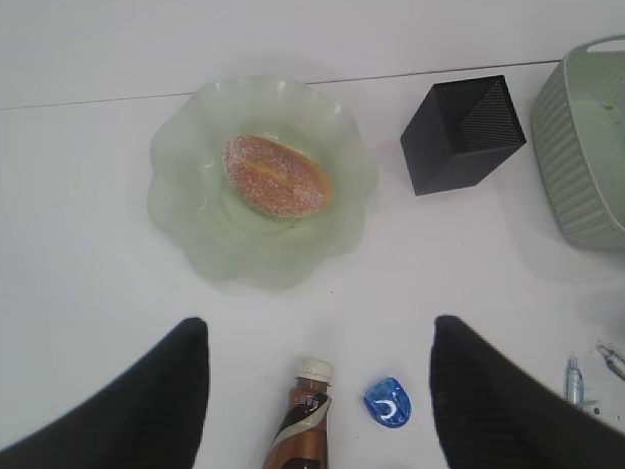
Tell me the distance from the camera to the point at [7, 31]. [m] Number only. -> 0.55
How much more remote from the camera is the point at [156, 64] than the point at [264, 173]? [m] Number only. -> 0.09
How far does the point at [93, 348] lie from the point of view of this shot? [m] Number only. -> 0.47
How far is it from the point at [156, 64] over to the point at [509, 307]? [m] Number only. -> 0.46
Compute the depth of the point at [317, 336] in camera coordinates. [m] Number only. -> 0.49
